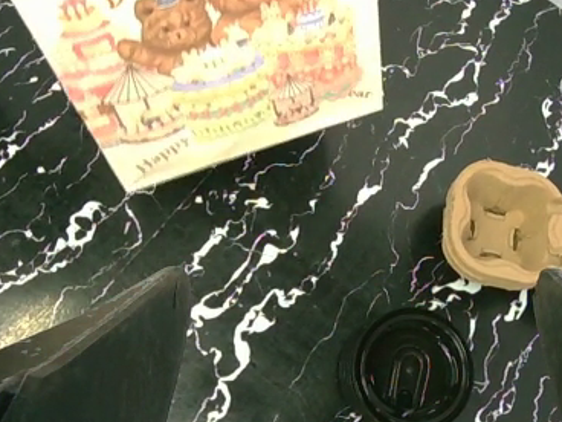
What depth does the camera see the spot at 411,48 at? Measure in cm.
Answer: 62.9 cm
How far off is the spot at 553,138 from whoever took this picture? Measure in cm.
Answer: 60.6 cm
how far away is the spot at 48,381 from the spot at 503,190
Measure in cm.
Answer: 49.4 cm
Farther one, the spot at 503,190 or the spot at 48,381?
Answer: the spot at 503,190
